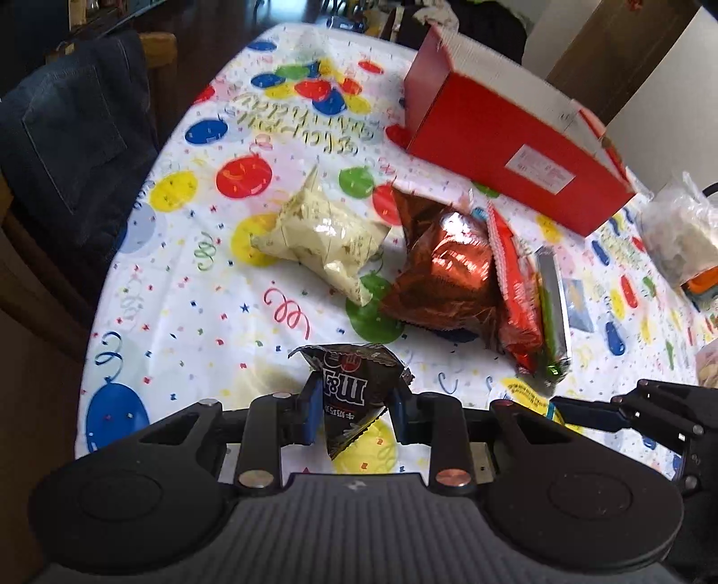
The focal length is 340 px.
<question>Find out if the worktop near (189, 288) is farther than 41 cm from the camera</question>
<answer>No.</answer>
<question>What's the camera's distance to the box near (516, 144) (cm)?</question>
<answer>28 cm.</answer>
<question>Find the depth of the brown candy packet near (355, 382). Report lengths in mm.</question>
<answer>136 mm.</answer>
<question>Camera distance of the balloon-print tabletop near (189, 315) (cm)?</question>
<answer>19 cm.</answer>
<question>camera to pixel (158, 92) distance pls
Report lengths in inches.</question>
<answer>16 in.</answer>
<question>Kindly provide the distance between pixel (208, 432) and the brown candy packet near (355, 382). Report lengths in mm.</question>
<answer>71 mm.</answer>
